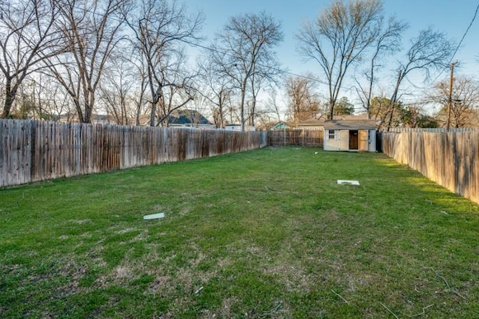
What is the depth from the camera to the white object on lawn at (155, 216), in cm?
368.0
